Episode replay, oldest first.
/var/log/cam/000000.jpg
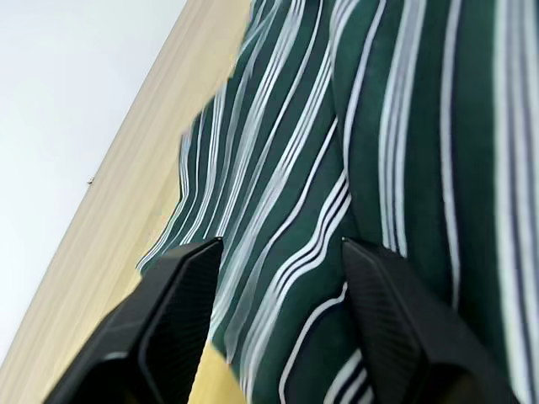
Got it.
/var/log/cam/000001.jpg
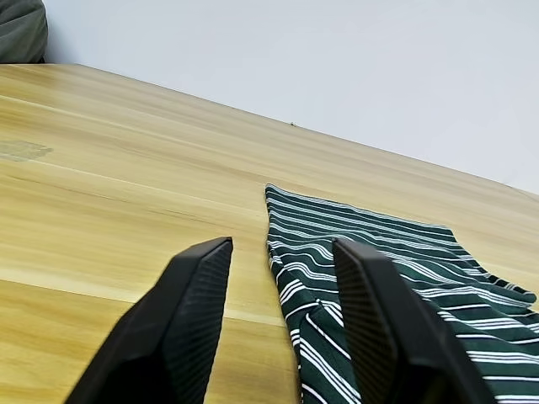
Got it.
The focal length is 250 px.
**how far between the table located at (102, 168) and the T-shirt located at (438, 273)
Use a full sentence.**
A straight line from the table located at (102, 168) to the T-shirt located at (438, 273) would be 420 millimeters long.

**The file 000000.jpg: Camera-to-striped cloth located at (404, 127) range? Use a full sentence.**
The estimated depth of the striped cloth located at (404, 127) from the camera is 93 millimeters.

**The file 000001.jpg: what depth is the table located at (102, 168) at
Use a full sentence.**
The distance between the lens and the table located at (102, 168) is 308 millimeters.

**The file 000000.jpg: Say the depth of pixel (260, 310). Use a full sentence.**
The camera sees pixel (260, 310) at a depth of 109 millimeters.

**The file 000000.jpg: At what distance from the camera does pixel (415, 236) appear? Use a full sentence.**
In camera coordinates, pixel (415, 236) has a depth of 82 millimeters.

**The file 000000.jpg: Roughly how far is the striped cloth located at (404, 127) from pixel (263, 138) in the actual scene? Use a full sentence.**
The estimated distance from pixel (263, 138) to the striped cloth located at (404, 127) is 88 millimeters.

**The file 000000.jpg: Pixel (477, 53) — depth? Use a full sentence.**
By my estimate, pixel (477, 53) is 82 millimeters from the camera.

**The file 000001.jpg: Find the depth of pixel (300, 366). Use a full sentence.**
Along the camera's viewing axis, pixel (300, 366) is 158 millimeters out.

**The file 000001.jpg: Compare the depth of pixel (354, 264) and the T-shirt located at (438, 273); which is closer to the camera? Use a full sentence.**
Comparing how far pixel (354, 264) and the T-shirt located at (438, 273) are from the camera, the nearer is pixel (354, 264).

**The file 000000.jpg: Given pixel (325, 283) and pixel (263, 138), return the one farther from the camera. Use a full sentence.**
Between pixel (325, 283) and pixel (263, 138), the one lying at greater depth is pixel (263, 138).

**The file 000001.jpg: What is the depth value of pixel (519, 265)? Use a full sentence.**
Pixel (519, 265) appears at a camera distance of 401 millimeters.

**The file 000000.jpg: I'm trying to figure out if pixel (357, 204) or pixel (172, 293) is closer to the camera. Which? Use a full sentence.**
Comparing pixel (357, 204) and pixel (172, 293), the smaller distance from the camera belongs to pixel (172, 293).

